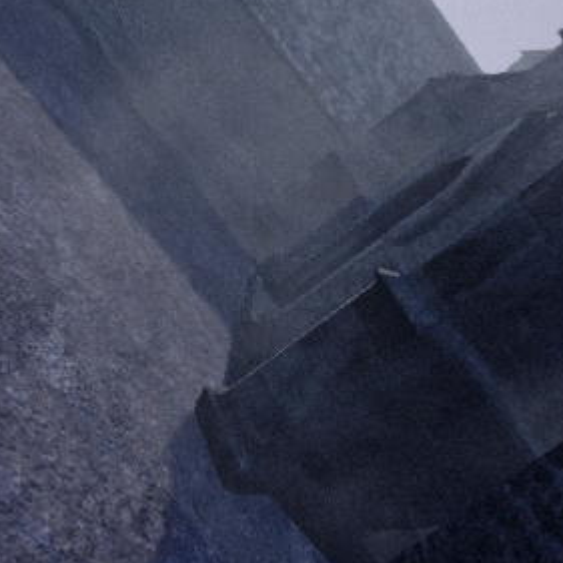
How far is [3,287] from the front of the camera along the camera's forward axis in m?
5.25

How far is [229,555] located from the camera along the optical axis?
19.2ft

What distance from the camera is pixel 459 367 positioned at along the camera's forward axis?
682 cm

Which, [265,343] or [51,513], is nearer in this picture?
[51,513]

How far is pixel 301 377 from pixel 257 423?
590mm

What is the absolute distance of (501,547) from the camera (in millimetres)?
4912

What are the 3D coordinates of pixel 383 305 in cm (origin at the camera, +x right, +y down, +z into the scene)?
(95, 18, 601)

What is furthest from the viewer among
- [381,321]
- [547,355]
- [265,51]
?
[265,51]

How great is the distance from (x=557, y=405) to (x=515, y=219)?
257 centimetres

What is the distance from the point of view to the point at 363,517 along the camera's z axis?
740 cm

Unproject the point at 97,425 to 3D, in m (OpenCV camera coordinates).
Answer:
(-1.41, 1.05, 5.29)

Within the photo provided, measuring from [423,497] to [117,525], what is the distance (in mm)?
3665

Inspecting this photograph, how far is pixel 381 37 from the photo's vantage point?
74.1 ft

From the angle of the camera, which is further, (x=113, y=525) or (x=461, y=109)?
(x=461, y=109)

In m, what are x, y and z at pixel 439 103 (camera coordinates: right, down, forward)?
(3.29, -3.72, 12.71)

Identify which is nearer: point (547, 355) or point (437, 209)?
point (547, 355)

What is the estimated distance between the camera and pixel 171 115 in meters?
14.3

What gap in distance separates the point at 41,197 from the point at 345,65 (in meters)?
16.5

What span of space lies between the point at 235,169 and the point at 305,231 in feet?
15.9

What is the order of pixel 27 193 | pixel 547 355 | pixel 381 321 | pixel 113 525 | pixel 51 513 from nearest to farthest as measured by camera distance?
1. pixel 51 513
2. pixel 113 525
3. pixel 381 321
4. pixel 27 193
5. pixel 547 355

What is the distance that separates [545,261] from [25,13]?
8.61m

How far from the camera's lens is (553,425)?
738 cm

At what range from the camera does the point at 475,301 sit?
20.0 ft
